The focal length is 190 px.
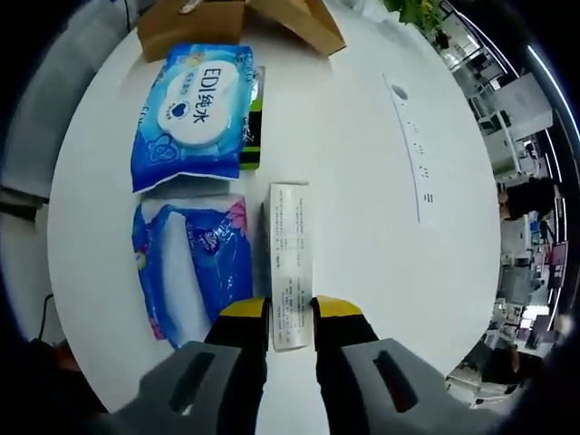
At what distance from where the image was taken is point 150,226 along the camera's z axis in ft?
0.374

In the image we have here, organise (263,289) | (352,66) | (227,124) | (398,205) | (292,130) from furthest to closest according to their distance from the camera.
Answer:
(352,66) → (398,205) → (292,130) → (263,289) → (227,124)

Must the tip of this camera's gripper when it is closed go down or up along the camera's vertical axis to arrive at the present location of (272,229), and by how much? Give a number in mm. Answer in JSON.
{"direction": "up", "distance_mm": 46}

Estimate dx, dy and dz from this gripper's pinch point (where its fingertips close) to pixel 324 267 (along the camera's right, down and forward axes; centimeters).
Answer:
(2.3, -0.1, 5.9)

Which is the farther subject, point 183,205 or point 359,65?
point 359,65

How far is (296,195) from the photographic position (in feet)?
0.407

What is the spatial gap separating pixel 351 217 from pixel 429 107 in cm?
36.0

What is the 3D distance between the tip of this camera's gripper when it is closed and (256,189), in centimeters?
10.4

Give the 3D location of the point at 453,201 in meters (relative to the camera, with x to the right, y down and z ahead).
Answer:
(0.312, -0.024, 0.267)

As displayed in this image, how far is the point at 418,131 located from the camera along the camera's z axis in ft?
0.858

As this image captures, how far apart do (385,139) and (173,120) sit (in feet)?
0.856

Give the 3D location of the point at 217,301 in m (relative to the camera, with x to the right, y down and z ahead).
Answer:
(-0.047, 0.056, 0.107)

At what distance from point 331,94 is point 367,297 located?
26.5 cm

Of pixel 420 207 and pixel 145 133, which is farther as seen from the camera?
pixel 420 207

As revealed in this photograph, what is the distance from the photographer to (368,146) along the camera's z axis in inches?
8.75

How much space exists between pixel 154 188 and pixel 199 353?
164mm

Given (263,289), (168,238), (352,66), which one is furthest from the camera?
(352,66)

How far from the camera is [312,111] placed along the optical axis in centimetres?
20.9

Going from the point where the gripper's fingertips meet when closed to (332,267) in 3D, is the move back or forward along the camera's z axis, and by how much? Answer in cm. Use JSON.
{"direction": "forward", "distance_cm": 6.1}

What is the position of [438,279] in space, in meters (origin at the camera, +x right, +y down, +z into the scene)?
(0.243, 0.108, 0.232)

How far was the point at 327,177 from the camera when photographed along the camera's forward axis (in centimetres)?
20.1

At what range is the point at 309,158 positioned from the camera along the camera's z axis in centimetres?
19.8

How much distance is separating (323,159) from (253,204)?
9.1 cm

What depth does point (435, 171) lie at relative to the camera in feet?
0.849

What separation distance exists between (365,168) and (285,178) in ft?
0.337

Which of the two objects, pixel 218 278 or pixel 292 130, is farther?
pixel 292 130

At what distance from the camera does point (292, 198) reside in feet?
0.403
